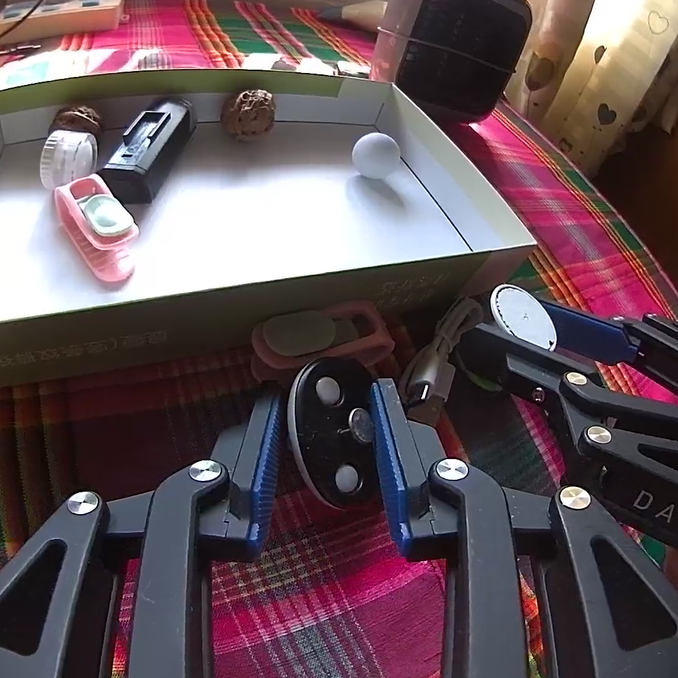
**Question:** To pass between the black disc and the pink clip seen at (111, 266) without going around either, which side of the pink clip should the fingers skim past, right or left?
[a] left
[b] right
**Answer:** [b] right

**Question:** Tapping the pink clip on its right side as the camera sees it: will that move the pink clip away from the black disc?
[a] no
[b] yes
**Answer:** [b] yes

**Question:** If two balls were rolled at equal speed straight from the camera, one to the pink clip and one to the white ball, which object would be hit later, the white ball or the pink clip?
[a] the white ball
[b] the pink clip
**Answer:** [a] the white ball

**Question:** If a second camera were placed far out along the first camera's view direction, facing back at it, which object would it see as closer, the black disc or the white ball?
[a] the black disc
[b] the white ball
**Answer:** [b] the white ball

